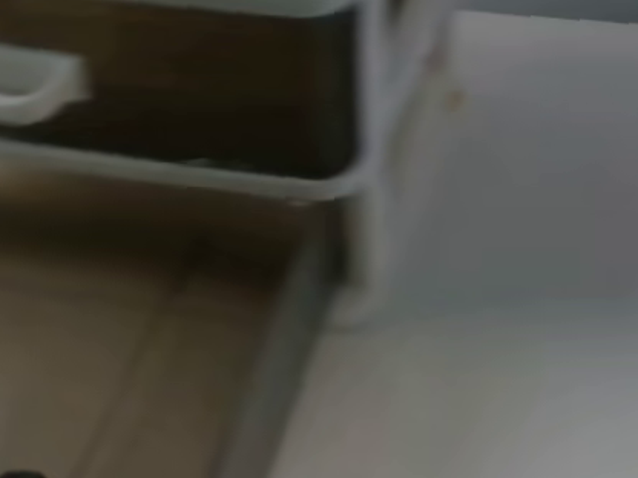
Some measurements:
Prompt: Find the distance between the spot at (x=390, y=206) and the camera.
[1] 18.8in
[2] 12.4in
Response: [1] 18.8in

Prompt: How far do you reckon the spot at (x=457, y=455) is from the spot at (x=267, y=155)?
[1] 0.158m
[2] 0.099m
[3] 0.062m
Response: [1] 0.158m

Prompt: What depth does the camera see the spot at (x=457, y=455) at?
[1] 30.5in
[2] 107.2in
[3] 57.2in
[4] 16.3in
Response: [4] 16.3in

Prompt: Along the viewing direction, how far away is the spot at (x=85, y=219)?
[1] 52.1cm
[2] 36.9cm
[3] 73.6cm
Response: [1] 52.1cm

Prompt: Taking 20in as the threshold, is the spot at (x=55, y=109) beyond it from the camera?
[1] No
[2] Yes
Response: [1] No

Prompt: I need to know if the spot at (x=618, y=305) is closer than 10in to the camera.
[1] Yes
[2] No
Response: [2] No

